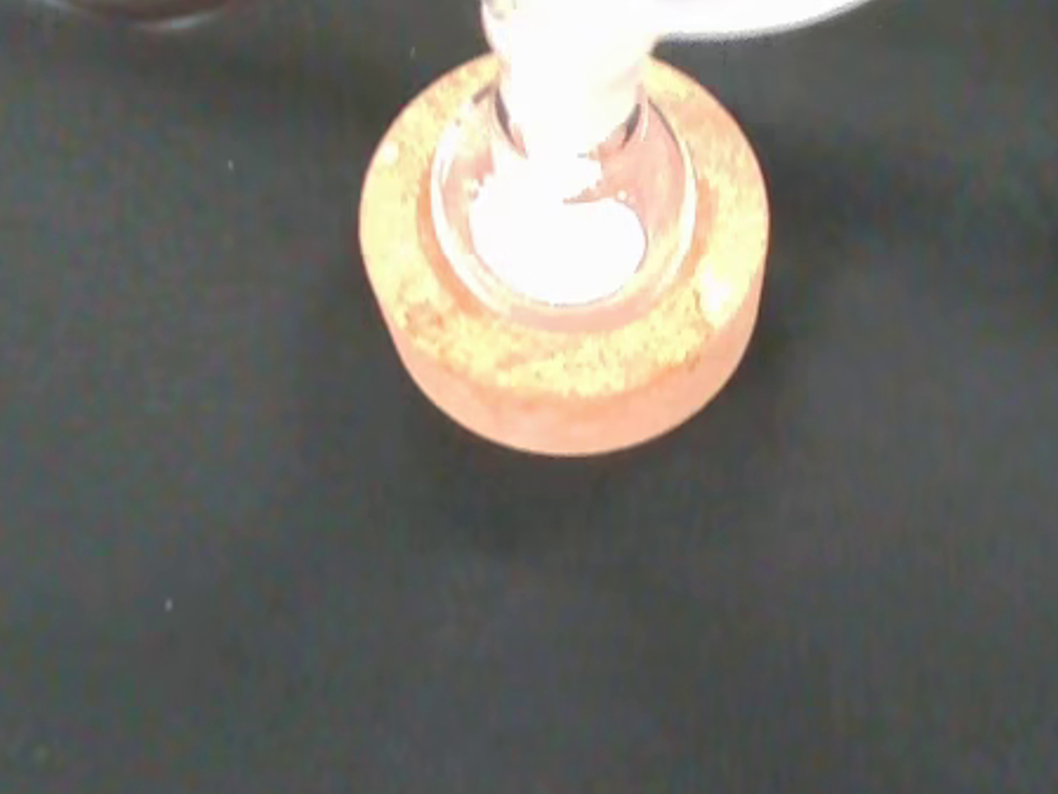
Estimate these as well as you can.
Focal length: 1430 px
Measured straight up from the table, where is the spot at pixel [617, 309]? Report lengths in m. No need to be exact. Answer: 0.03 meters
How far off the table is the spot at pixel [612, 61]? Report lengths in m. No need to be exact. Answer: 0.08 meters
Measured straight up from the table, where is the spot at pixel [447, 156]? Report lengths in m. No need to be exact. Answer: 0.03 meters
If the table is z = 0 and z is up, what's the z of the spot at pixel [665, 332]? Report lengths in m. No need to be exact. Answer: 0.03 meters
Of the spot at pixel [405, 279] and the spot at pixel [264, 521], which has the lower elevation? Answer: The spot at pixel [264, 521]
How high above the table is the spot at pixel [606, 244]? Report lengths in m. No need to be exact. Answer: 0.04 meters
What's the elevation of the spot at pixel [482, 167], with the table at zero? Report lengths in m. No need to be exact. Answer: 0.04 meters
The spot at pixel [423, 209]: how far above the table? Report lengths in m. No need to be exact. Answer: 0.03 meters
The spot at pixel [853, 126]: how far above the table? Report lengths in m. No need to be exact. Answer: 0.00 meters
